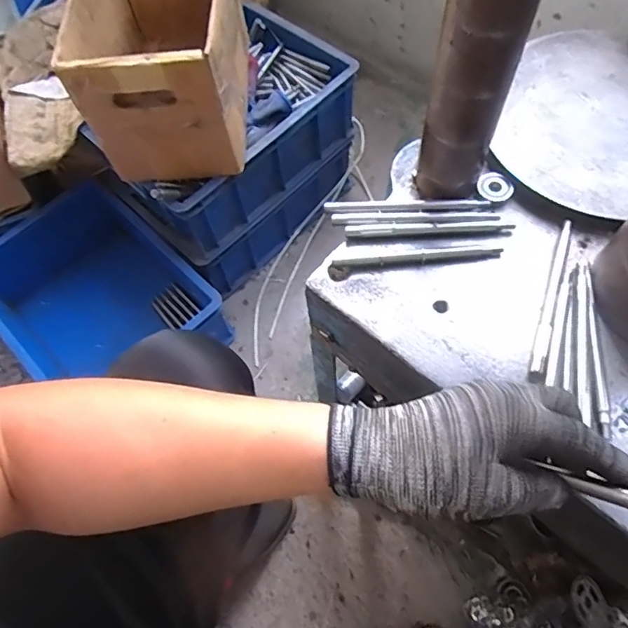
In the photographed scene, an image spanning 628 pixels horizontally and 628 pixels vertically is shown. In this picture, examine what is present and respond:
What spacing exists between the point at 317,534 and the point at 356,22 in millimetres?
1102

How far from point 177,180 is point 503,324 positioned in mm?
544

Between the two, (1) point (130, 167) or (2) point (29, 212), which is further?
(2) point (29, 212)

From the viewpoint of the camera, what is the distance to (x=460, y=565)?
779 mm

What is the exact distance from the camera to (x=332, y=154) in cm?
95.1

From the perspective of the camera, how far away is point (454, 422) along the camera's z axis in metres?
0.30

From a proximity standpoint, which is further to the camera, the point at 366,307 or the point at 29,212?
the point at 29,212

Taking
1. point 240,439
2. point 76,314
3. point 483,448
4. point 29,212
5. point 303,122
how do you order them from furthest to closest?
1. point 76,314
2. point 29,212
3. point 303,122
4. point 240,439
5. point 483,448

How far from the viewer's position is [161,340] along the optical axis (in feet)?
1.44

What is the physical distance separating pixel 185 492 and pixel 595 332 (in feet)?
1.18

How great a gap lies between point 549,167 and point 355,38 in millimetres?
878

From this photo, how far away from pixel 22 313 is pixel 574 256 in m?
0.95

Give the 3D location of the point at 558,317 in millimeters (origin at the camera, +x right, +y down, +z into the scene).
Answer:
(215, 3, 448)

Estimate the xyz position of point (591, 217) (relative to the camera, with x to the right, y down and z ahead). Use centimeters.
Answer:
(26.9, -9.4, 49.6)

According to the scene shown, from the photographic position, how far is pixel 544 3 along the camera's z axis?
3.012 ft

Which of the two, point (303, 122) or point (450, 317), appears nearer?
point (450, 317)

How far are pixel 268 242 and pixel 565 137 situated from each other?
1.883ft

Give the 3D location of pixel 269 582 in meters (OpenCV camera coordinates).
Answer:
(-0.067, 0.405, 0.771)

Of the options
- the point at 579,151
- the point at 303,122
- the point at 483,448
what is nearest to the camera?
the point at 483,448

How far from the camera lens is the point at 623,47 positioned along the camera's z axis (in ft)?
1.90

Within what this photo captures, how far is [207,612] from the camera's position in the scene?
45.6 centimetres

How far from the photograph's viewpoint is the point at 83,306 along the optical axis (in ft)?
3.39

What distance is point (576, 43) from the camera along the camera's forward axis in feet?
1.92
